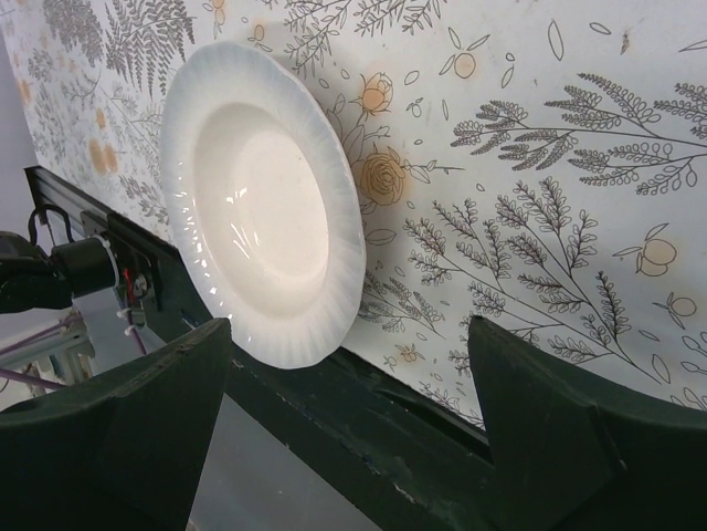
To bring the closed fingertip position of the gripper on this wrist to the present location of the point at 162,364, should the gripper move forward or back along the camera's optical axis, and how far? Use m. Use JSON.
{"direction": "back", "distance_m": 0.051}

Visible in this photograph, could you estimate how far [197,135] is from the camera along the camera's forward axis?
261 mm

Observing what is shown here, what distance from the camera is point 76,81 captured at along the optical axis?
445mm

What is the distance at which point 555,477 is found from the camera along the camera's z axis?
0.084m

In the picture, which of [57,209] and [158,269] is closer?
[158,269]

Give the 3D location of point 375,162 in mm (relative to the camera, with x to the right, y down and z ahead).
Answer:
(11, -54, 216)

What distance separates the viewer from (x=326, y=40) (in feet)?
0.698

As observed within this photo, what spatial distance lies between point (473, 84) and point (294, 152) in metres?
0.107

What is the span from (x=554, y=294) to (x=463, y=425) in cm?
9.8

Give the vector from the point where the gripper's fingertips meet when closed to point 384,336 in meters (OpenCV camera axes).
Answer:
(0.019, 0.019, 0.101)

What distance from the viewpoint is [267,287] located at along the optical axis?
0.933 feet

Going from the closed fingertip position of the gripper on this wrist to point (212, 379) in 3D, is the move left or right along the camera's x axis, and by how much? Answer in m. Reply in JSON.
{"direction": "left", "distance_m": 0.040}

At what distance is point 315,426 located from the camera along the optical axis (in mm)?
333

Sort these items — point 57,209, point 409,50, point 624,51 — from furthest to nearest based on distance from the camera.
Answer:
point 57,209, point 409,50, point 624,51

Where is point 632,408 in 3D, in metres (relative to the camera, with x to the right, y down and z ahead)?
(0.046, 0.023, 0.071)

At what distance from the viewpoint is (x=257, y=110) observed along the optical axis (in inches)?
8.83

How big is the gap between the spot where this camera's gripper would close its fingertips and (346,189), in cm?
6.5

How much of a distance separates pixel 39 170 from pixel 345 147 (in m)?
0.664

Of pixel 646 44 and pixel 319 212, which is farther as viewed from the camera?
pixel 319 212

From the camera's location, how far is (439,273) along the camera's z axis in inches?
8.30

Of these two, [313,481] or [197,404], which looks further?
[313,481]

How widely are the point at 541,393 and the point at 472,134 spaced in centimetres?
12.0

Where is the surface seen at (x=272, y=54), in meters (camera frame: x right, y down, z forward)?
(-0.046, -0.121, 0.241)

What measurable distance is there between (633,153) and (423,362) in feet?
0.459

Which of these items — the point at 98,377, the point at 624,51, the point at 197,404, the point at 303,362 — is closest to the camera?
the point at 98,377

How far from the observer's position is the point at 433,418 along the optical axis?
0.820ft

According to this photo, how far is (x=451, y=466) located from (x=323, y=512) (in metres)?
0.174
